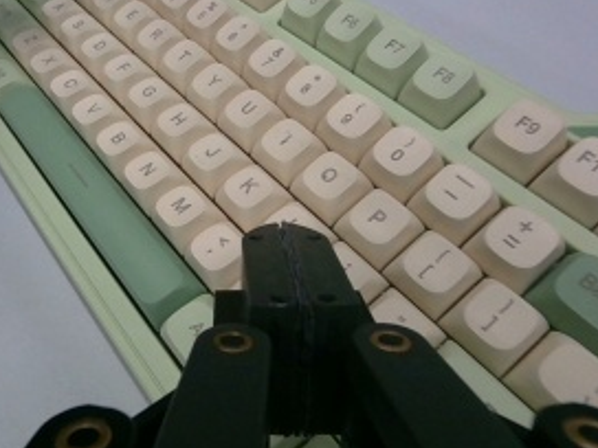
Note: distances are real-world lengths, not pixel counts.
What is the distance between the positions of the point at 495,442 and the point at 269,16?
0.169m

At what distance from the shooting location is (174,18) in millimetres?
185

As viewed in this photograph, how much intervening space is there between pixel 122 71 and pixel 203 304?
0.099 meters

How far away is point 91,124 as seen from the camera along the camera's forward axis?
159 mm

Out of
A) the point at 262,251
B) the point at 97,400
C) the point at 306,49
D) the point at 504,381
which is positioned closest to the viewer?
the point at 262,251

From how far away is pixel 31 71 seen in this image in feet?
0.591

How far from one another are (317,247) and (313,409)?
0.031 metres

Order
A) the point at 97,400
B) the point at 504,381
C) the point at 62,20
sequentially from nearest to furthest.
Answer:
the point at 504,381 → the point at 97,400 → the point at 62,20

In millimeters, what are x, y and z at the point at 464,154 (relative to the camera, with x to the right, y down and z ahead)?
(47, -20, 144)

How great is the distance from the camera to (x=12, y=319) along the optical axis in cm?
15.4

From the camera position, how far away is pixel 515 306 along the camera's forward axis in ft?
0.386

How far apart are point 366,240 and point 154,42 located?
0.370 ft

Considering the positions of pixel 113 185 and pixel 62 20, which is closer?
pixel 113 185

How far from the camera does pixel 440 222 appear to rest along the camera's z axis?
0.430 feet

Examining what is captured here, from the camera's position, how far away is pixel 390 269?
128mm

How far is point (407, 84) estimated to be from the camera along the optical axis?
5.96 inches

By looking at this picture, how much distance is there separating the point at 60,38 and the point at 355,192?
145 millimetres

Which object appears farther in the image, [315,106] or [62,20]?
[62,20]

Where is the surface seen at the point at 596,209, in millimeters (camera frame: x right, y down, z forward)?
(73, -3, 128)

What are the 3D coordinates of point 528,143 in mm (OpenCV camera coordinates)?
(60, -21, 135)

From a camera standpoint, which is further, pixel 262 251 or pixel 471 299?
pixel 471 299

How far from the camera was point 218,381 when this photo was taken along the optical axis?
60 millimetres

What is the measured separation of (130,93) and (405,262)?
111 mm
